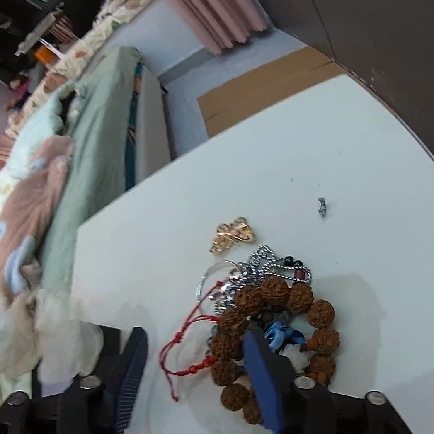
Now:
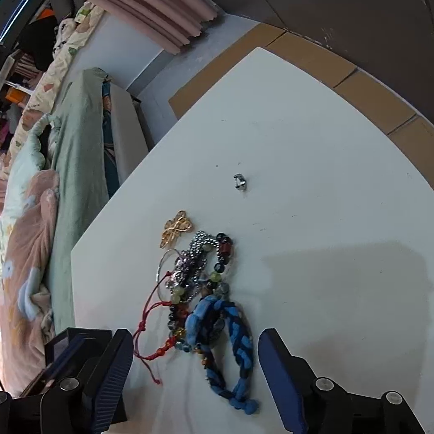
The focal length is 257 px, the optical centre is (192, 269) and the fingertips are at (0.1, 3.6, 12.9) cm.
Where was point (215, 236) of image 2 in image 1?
[282, 258]
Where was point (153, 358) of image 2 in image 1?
[182, 375]
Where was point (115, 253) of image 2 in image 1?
[142, 243]
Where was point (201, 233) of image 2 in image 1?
[265, 249]
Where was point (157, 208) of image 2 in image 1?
[209, 207]
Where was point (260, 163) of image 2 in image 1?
[344, 192]
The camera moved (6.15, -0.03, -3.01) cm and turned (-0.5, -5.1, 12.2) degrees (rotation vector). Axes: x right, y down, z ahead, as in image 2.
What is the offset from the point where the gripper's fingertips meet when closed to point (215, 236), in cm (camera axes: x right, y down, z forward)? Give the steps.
Match in image 1: (282, 258)
Lens distortion: small
Without the rotation = (282, 258) rotated by (0.5, 5.1, -12.2) degrees = (304, 233)
Parallax in x = 304 - 215 = 89 px
Pixels from centre = 304 - 192 = 112 px
Depth = (focal length * move right - pixels from centre * move ahead) / parallax = (257 * 6.15 - 112 * (-3.01)) / 89 = (1580.55 - (-337.12)) / 89 = 1917.67 / 89 = 21.5 cm
Right of the camera = (x - centre x) * depth / focal length = (215 - 192) * 21.5 / 257 = 1.9 cm
Down from the camera = (y - centre y) * depth / focal length = (236 - 269) * 21.5 / 257 = -2.8 cm
Offset = (right, down, depth) - fingertips = (1.9, -2.8, 21.5) - (0.1, 3.6, 12.9) = (1.8, -6.4, 8.6) cm
Would the fingertips close on that exact spot? no
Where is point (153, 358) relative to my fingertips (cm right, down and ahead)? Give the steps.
Match in image 1: (182, 375)
Lens distortion: small
Without the rotation = (182, 375) rotated by (0.5, 5.1, -12.2) degrees = (227, 370)
Parallax in x = 227 - 153 = 74 px
Pixels from centre = 227 - 192 = 35 px
Depth = (focal length * move right - pixels from centre * move ahead) / parallax = (257 * 6.15 - 35 * (-3.01)) / 74 = (1580.55 - (-105.35)) / 74 = 1685.9 / 74 = 22.8 cm
Right of the camera ~ -3.6 cm
Down from the camera ~ 8.3 cm
Offset = (right, down, depth) - fingertips = (-3.6, 8.3, 22.8) - (0.1, 3.6, 12.9) = (-3.7, 4.7, 9.9) cm
Would the fingertips close on that exact spot? no
